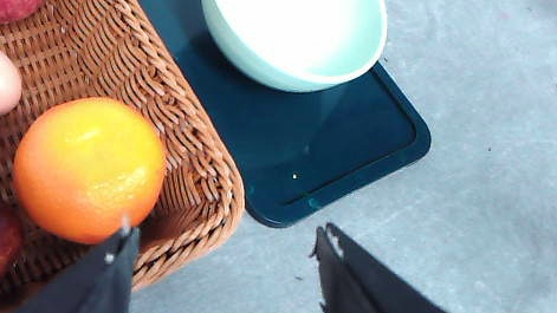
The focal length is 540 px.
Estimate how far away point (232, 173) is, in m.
0.292
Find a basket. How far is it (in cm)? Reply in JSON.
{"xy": [90, 43], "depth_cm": 34.9}
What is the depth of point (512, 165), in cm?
43.2
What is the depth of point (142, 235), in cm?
30.4
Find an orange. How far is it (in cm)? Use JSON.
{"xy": [90, 160], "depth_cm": 26.3}
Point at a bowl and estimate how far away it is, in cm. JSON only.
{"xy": [297, 21], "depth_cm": 42.4}
